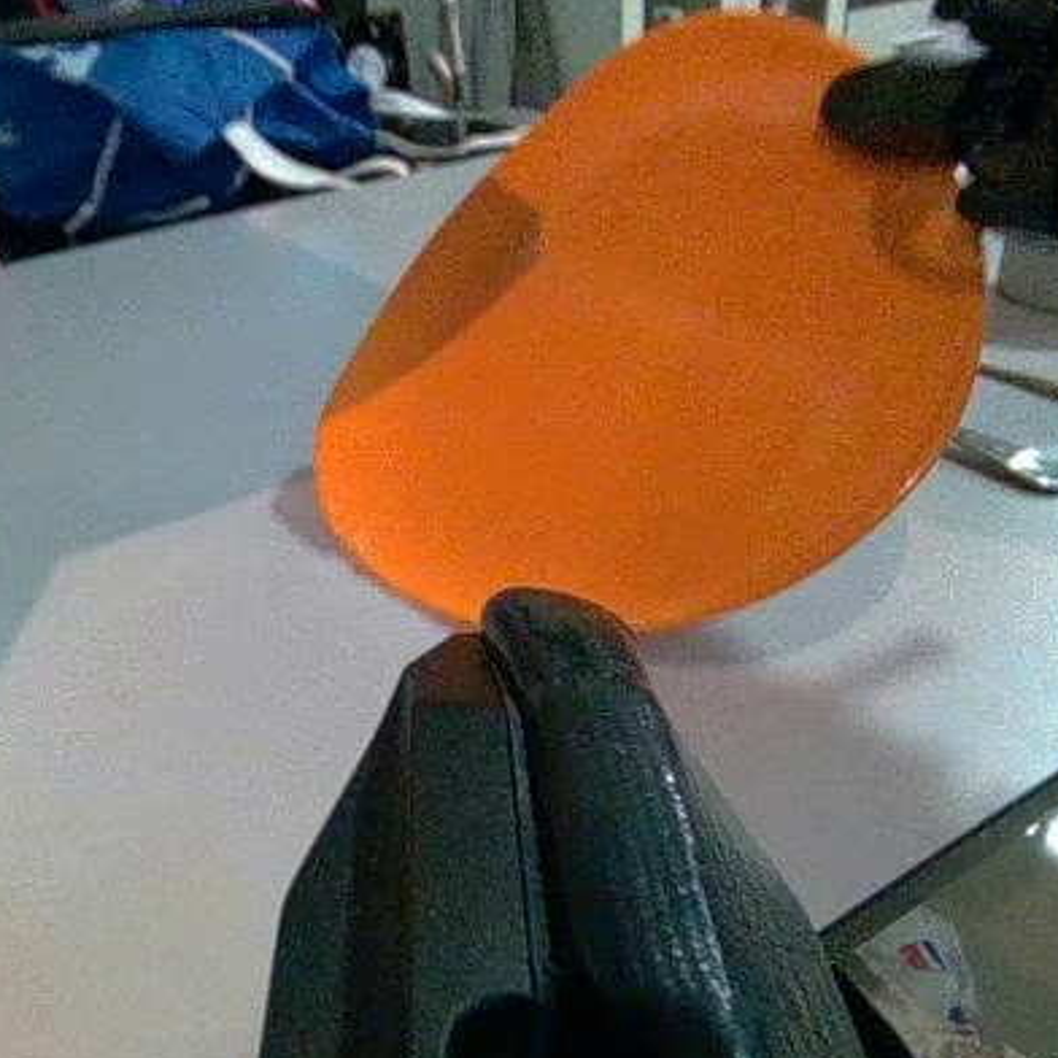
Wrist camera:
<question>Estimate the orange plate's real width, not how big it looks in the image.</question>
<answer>18.7 cm</answer>
